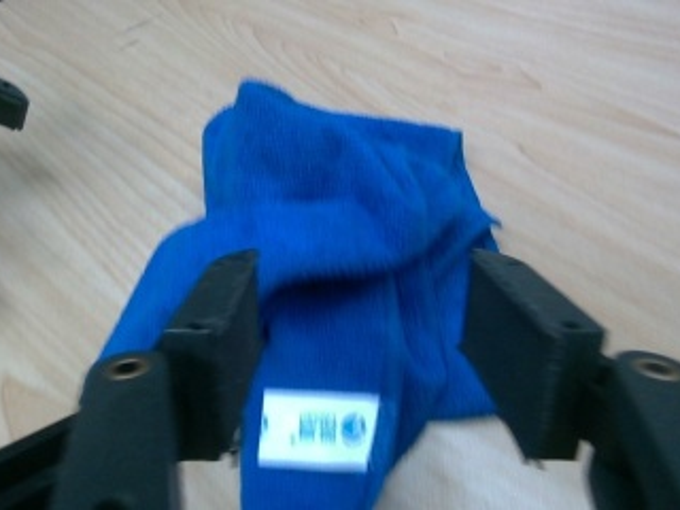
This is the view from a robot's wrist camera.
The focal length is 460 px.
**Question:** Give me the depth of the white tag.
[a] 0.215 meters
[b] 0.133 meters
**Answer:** [b] 0.133 meters

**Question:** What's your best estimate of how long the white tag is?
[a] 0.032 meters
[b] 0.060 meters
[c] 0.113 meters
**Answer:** [a] 0.032 meters

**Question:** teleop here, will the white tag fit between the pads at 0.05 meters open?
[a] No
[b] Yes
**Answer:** [b] Yes

